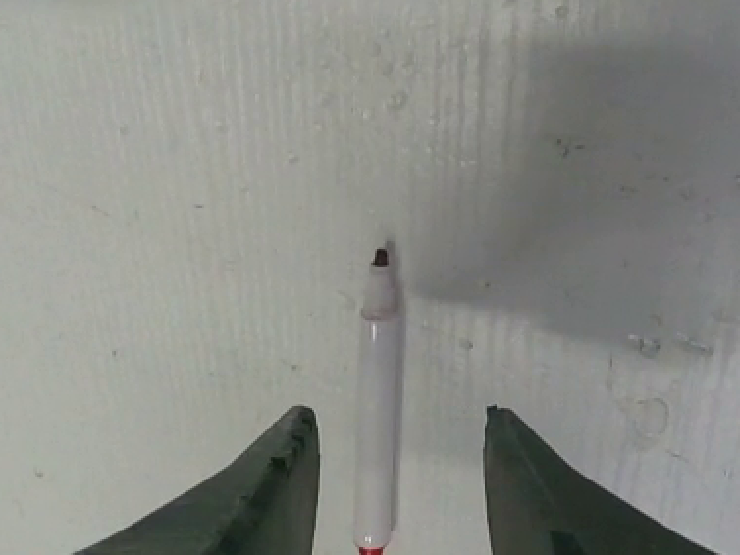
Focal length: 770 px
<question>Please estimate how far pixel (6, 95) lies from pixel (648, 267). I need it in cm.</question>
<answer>16.1 cm or so.</answer>
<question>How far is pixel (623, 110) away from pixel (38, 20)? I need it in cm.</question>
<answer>About 13.7 cm, straight-line.</answer>
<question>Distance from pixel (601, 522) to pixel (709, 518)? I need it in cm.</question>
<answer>They're about 10.3 cm apart.</answer>
